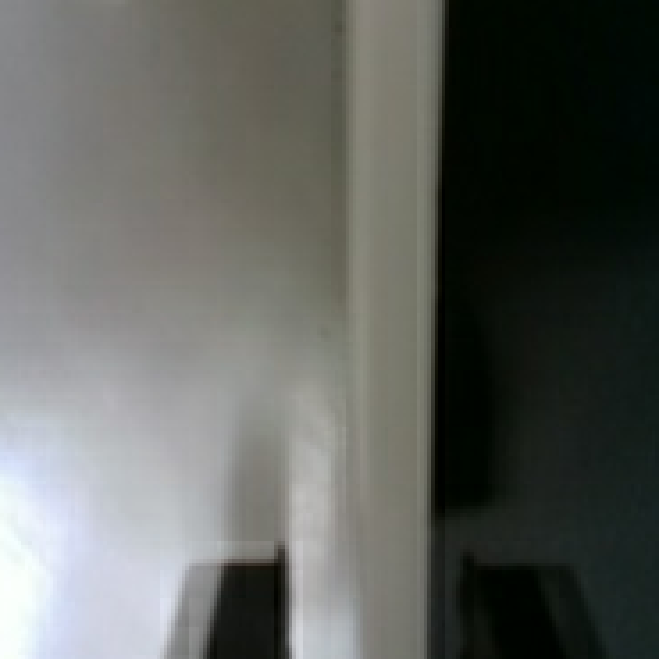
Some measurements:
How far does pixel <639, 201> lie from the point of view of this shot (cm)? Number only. 8.6
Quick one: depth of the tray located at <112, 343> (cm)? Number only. 8.5
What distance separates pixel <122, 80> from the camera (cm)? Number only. 7.6
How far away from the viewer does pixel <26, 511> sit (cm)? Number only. 9.1
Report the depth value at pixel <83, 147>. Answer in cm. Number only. 7.8
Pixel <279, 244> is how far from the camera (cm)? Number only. 8.3
